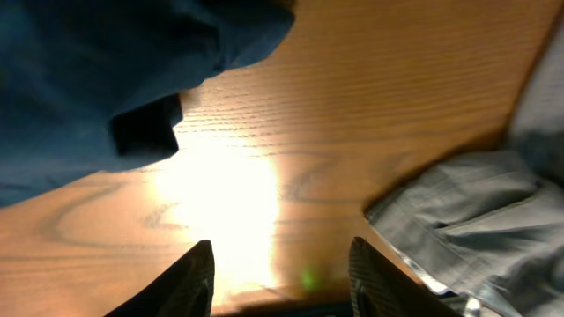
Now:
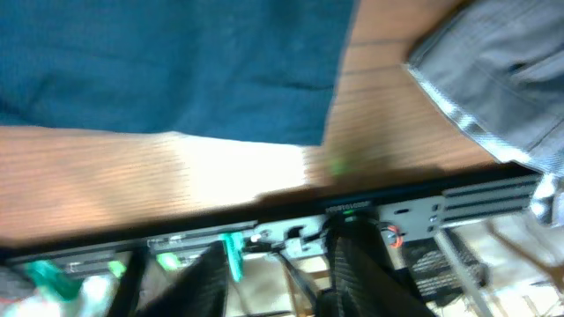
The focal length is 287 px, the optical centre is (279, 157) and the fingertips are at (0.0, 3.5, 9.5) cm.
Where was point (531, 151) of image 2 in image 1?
[453, 287]
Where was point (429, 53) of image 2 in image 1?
[379, 215]
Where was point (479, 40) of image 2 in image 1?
[414, 207]
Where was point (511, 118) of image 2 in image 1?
[439, 261]
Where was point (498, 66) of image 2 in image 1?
[430, 222]
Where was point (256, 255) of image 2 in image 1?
out of view
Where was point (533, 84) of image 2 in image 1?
[455, 239]
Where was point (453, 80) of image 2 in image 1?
[396, 234]
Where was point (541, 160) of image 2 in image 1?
[464, 291]
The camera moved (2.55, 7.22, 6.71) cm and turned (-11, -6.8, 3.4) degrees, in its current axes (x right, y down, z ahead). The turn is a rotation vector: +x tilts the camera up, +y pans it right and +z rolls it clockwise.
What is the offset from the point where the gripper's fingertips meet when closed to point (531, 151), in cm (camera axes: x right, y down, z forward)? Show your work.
In image 1: (453, 287)
Lens distortion: small
Corrected for the turn = (453, 287) rotated by (11, 6.8, -3.4) degrees = (496, 222)
Disparity in y = 222 - 151 = 71 px
Pixels from centre = 222 - 157 = 65 px
Depth = (focal length * move down - pixels from centre * move ahead) / disparity = (287 * 7.22 - 65 * 6.71) / 71 = (2072.14 - 436.15) / 71 = 1635.99 / 71 = 23.0 cm
Right of the camera ~ 20.5 cm
Down from the camera ~ -0.5 cm
From the fingertips = (right, down, depth) - fingertips = (20.5, -0.5, 23.0) - (0.0, 3.5, 9.5) = (20.5, -4.0, 13.5) cm
Between the fingers? no
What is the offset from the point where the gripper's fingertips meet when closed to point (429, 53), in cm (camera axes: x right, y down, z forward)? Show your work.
In image 1: (379, 215)
Lens distortion: small
Corrected for the turn = (379, 215) rotated by (11, 6.8, -3.4) degrees = (419, 153)
Disparity in y = 153 - 53 = 100 px
Pixels from centre = 153 - 157 = -4 px
Depth = (focal length * move down - pixels from centre * move ahead) / disparity = (287 * 7.22 - (-4) * 6.71) / 100 = (2072.14 - (-26.84)) / 100 = 2098.98 / 100 = 21.0 cm
Right of the camera ~ 11.1 cm
Down from the camera ~ -7.7 cm
From the fingertips = (right, down, depth) - fingertips = (11.1, -7.7, 21.0) - (0.0, 3.5, 9.5) = (11.1, -11.2, 11.5) cm
Between the fingers? no
